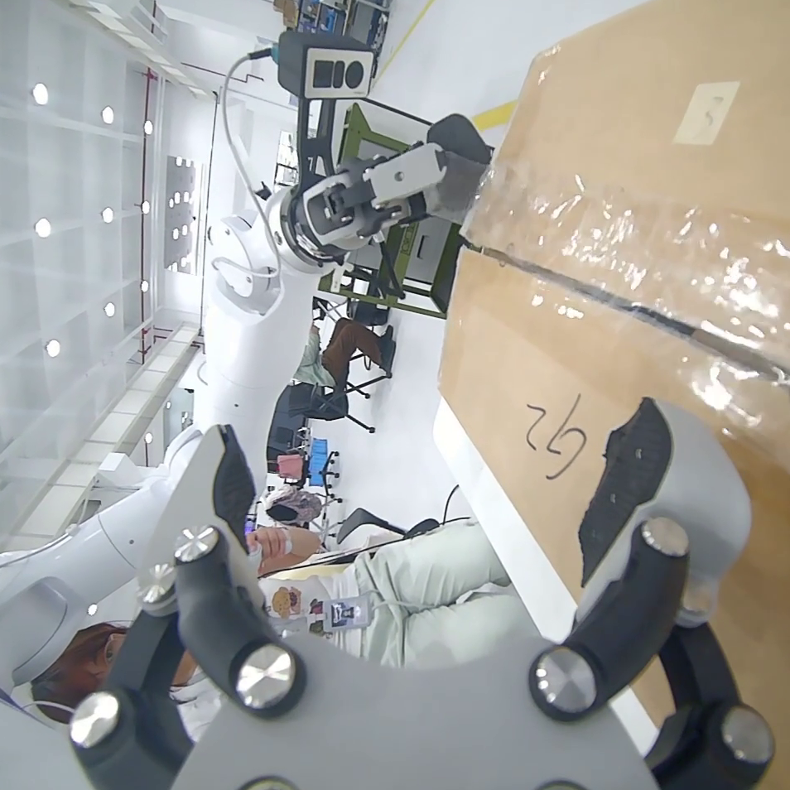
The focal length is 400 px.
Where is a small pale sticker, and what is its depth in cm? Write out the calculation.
Location: (705, 113)
Edges: (691, 144), (720, 82)
Size in pixels = sqrt((720 - 691)**2 + (144 - 82)**2) = 68 px
Real size ~ 2.2 cm
Distance = focal length * real size / size in pixels = 400 * 2.2 / 68 = 12.9 cm
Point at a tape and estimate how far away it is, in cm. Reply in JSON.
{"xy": [701, 257], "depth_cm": 12.2}
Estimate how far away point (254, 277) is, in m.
0.361
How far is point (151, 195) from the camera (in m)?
5.771
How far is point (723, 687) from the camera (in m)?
0.064
